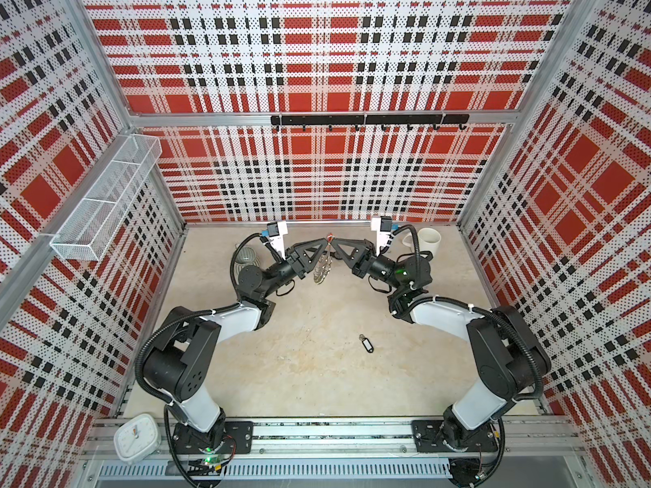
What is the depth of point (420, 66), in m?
0.831
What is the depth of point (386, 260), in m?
0.709
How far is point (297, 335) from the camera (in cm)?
93.2
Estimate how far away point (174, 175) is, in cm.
110.9
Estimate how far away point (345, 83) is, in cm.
86.3
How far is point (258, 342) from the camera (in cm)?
91.5
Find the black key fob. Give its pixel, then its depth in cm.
(365, 341), 90.9 cm
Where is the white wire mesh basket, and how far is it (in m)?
(134, 163), 0.822 m
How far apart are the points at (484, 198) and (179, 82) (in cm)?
111.3
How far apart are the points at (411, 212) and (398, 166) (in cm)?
24.8
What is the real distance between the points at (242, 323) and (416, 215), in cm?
92.6
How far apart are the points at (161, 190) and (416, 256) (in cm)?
95.7
